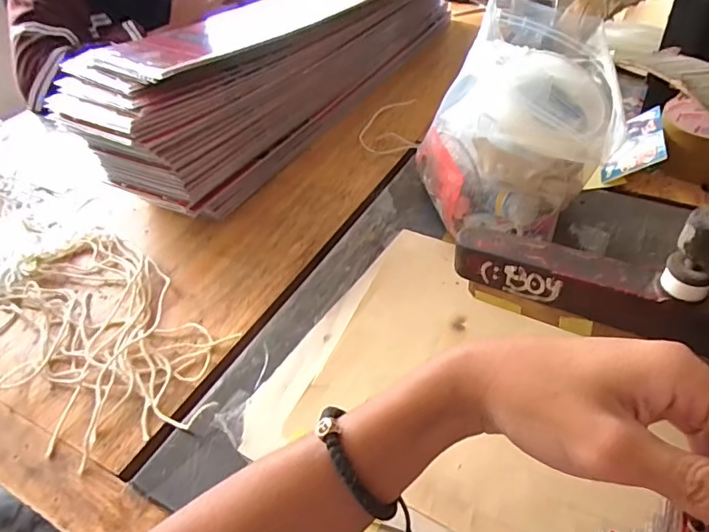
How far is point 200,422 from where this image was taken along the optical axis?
333 mm

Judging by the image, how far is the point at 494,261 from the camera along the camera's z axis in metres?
0.296

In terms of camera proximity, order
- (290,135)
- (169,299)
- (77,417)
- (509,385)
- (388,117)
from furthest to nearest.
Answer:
1. (388,117)
2. (290,135)
3. (169,299)
4. (77,417)
5. (509,385)

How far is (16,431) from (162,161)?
0.212 meters

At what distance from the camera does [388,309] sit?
0.382 metres

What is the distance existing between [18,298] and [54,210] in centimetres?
17.1

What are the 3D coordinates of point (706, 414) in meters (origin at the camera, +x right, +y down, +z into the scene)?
(0.133, 0.056, 0.177)

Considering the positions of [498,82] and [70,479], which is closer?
[70,479]

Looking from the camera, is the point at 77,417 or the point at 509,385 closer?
the point at 509,385

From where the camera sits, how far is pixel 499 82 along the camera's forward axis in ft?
1.198

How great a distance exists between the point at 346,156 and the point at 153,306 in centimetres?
25.5

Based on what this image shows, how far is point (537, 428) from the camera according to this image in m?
0.187

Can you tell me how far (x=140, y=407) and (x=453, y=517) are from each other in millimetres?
218

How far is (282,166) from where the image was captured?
54.8cm

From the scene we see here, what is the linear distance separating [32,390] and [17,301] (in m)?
0.100

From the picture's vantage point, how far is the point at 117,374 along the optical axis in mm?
368

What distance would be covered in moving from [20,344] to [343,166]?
1.052 feet

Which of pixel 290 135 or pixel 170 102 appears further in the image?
pixel 290 135

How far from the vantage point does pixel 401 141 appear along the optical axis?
1.848 ft

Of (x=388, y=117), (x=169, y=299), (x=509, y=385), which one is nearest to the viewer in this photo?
(x=509, y=385)

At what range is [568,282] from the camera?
0.904 feet

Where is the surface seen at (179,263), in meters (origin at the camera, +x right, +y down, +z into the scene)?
(-0.152, -0.002, 0.460)

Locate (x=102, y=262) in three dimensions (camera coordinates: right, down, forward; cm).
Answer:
(-22.3, -0.4, 47.3)
